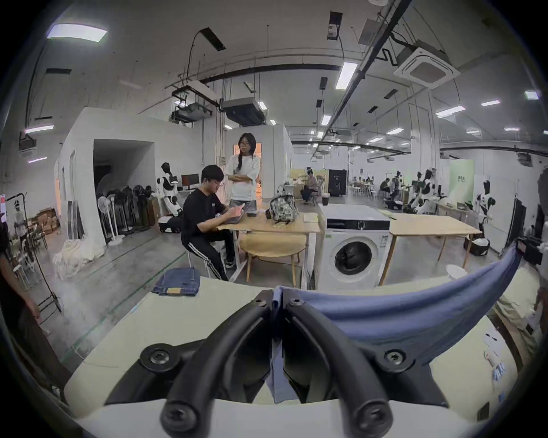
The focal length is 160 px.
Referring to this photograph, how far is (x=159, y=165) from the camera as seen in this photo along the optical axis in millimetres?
3812

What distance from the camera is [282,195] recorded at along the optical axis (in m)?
1.504

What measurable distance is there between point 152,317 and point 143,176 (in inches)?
196.46

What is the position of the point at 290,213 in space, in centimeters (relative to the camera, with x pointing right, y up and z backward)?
(14.7, 5.2, -147.8)

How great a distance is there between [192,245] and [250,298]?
2.947 feet

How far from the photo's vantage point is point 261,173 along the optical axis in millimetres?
6179

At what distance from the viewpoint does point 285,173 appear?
6438mm

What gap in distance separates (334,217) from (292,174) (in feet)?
21.753

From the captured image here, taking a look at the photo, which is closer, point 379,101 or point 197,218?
point 197,218

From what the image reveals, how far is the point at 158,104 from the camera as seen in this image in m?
3.764

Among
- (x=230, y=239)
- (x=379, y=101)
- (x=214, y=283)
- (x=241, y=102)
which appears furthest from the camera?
(x=379, y=101)

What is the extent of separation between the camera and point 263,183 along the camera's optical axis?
20.573ft

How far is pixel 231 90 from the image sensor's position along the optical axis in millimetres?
5108

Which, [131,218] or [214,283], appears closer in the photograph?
[214,283]

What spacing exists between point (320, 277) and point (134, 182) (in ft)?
18.884

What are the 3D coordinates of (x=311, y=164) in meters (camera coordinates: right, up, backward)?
(1.912, 2.844, -7.907)

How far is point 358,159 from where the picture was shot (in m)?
7.197

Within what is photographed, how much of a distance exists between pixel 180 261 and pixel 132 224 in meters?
2.924

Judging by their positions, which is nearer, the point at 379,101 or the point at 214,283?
the point at 214,283

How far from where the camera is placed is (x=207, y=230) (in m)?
1.369

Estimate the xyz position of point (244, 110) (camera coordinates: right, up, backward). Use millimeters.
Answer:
(-936, 3450, -4367)

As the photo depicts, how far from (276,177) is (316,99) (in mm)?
4996

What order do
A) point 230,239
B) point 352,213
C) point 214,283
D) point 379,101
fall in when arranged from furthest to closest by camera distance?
1. point 379,101
2. point 230,239
3. point 352,213
4. point 214,283
